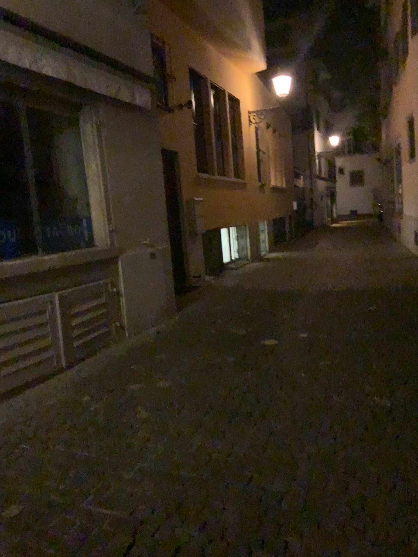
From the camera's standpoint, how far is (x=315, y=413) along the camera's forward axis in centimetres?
334

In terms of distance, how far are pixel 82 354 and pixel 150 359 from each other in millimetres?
718

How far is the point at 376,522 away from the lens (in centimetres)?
220

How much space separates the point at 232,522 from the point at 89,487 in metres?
0.84

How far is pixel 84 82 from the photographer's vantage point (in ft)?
15.0

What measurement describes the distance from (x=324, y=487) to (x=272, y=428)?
0.69 metres

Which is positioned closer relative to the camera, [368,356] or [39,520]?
[39,520]

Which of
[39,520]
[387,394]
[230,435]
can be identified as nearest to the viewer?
[39,520]

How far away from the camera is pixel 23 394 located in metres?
3.85

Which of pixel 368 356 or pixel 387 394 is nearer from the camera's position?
pixel 387 394

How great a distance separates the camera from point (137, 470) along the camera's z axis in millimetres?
2717

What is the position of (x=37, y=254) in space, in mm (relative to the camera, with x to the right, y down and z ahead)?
(-1630, -170, 4418)

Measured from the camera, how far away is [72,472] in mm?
2707

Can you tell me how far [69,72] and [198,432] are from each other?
136 inches

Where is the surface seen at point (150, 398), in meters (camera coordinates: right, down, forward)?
(-0.46, 1.01, 3.71)

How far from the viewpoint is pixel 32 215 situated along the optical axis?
14.6 feet

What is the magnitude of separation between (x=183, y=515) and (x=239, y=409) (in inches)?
48.0

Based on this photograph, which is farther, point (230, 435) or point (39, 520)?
point (230, 435)

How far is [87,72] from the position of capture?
15.0 ft

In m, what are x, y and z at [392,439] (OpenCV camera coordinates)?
(1.17, 1.06, 2.94)

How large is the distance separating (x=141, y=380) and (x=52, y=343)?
3.11 feet

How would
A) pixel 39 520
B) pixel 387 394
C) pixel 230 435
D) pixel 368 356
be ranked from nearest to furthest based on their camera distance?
1. pixel 39 520
2. pixel 230 435
3. pixel 387 394
4. pixel 368 356

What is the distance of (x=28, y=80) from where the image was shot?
163 inches
